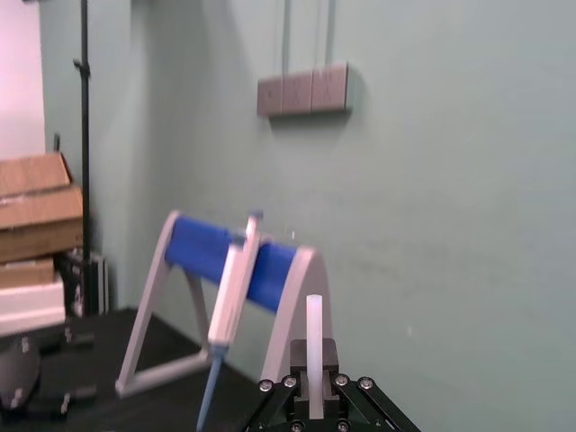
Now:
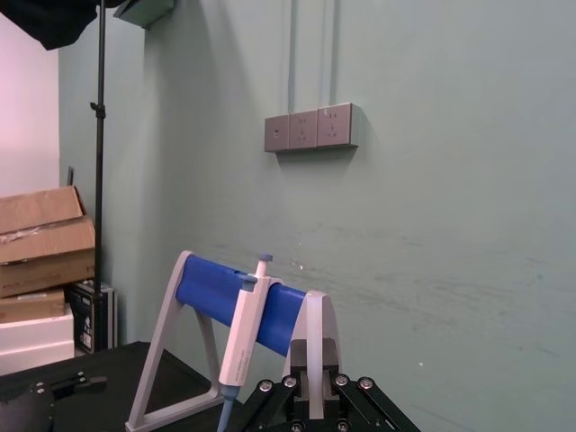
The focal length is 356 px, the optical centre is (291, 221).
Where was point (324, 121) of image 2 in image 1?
[319, 84]
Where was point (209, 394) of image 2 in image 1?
[199, 356]
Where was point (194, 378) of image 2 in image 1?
[184, 342]
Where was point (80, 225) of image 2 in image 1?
[67, 193]
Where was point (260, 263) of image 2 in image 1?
[250, 219]
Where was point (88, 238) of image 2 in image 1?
[76, 206]
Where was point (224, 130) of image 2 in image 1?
[215, 94]
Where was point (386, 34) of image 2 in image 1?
out of view
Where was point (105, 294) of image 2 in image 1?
[95, 263]
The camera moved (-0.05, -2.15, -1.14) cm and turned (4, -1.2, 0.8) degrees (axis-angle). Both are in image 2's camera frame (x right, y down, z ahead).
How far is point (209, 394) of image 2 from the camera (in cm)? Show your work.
In image 1: (199, 356)
Lens distortion: small
With the camera's turn undone = (199, 356) rotated by (-4, 1.2, -0.8) degrees = (206, 386)
Shift in y = 386 - 394 = -8 px, too small to triangulate
Depth ≈ 62.0 cm
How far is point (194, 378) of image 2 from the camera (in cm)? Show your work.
In image 1: (184, 342)
Lens distortion: small
With the camera's turn undone = (184, 342) rotated by (-4, 1.2, -0.8) degrees = (191, 371)
Shift in y = 371 - 378 = -7 px, too small to triangulate
Depth ≈ 69.9 cm
